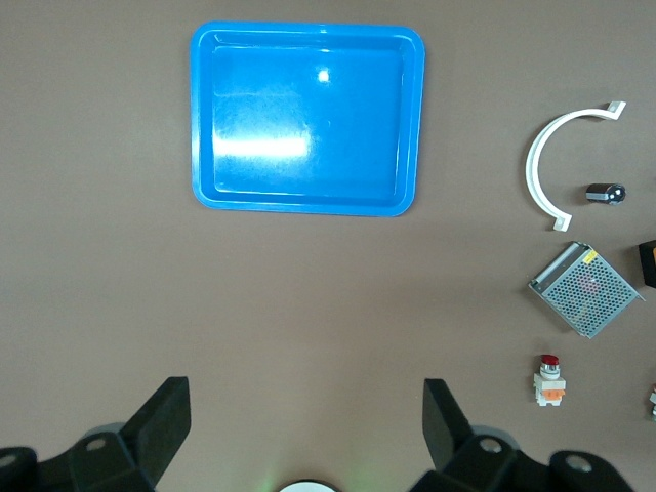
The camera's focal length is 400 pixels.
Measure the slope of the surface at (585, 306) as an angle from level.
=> Approx. 4 degrees.
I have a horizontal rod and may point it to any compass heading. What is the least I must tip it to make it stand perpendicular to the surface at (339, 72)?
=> Approx. 89 degrees.
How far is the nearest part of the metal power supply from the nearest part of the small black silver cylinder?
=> Approx. 0.062 m.
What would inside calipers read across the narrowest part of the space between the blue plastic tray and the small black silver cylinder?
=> Approx. 0.262 m.
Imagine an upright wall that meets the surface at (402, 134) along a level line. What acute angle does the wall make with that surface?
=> Approx. 32 degrees.
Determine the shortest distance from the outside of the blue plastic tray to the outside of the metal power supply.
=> Approx. 0.230 m.
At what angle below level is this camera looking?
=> Approx. 80 degrees.
